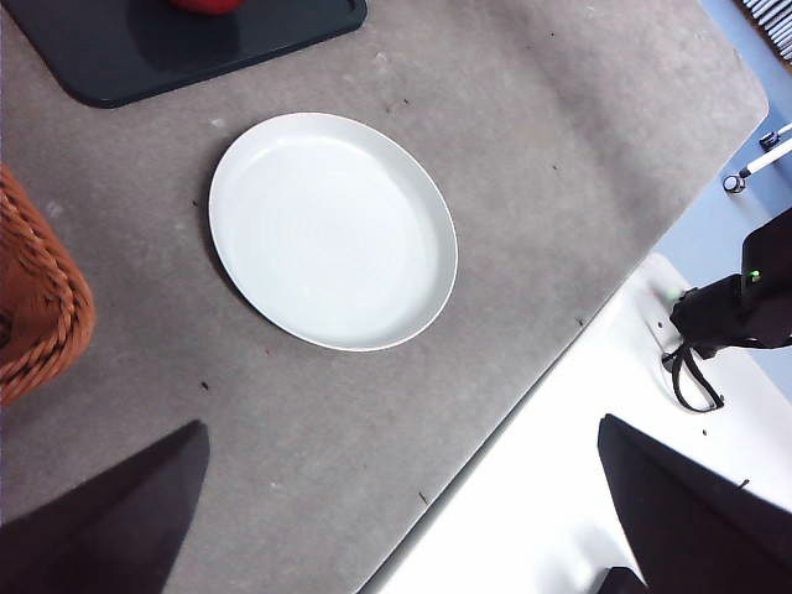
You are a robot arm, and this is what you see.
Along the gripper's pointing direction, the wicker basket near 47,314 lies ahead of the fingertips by 5.6 inches.
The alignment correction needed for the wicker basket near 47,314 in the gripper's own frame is 6.7 inches to the left and 1.2 inches down.
